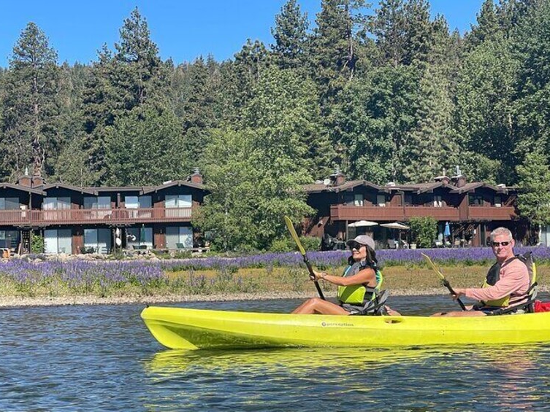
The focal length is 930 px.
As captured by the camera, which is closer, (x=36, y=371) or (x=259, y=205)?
(x=36, y=371)

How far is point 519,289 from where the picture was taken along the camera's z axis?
16735 millimetres

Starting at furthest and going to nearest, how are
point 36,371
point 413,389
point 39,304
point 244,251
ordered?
point 244,251
point 39,304
point 36,371
point 413,389

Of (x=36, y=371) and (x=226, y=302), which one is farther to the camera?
(x=226, y=302)

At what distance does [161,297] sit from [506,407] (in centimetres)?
2007

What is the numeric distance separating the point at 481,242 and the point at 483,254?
33937 mm

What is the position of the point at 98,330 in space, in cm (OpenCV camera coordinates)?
(-419, 296, 2207)

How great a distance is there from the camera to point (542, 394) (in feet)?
42.4

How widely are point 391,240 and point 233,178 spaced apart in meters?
14.0

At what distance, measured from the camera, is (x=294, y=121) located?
72145 mm

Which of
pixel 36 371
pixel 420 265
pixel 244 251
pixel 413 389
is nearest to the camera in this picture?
pixel 413 389

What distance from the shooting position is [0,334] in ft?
71.0

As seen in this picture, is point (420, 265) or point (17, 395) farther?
point (420, 265)

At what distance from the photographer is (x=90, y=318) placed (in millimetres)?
25198

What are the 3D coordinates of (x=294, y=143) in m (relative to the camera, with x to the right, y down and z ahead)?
(1.43, -4.55, 67.52)

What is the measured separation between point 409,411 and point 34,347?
9.88m

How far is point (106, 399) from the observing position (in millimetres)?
13233

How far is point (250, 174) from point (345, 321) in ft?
148

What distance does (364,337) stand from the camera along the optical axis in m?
16.5

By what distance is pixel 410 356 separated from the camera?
16.3 meters

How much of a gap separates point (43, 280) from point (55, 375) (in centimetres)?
1664

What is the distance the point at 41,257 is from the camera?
173 ft

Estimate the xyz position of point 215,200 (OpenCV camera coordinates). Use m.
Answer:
(-4.01, -0.35, 63.18)
